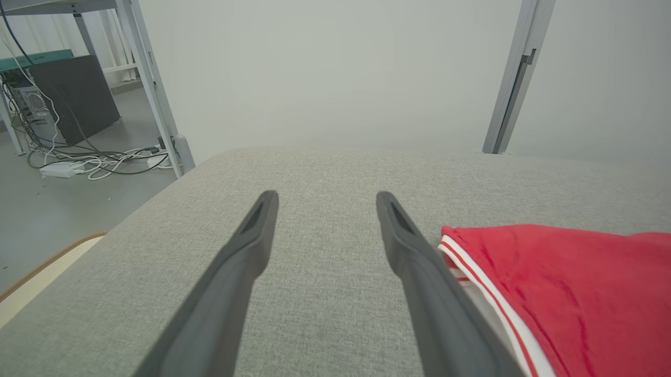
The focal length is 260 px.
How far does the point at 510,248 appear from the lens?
0.197 m

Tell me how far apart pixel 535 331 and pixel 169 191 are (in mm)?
429

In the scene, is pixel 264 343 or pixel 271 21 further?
pixel 271 21

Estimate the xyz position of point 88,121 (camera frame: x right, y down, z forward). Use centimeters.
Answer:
(-164.9, -39.3, 166.5)

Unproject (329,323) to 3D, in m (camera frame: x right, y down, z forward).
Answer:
(-0.003, 0.103, 0.183)

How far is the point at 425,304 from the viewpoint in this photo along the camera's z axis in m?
0.063

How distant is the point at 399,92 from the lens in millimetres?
680

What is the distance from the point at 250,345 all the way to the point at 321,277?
0.070m

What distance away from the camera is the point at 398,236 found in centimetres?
7.9

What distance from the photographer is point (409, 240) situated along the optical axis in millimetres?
77

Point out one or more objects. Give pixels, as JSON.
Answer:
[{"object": "garment", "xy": [566, 293]}]

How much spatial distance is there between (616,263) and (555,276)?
52 mm

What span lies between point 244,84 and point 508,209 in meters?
0.736

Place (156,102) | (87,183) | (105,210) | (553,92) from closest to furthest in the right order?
(553,92) < (156,102) < (105,210) < (87,183)

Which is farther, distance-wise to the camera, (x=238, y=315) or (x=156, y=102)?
(x=156, y=102)

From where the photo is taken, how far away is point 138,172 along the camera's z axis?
1246mm

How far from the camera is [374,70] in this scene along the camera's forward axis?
66.4cm

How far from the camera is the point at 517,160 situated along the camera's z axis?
395mm
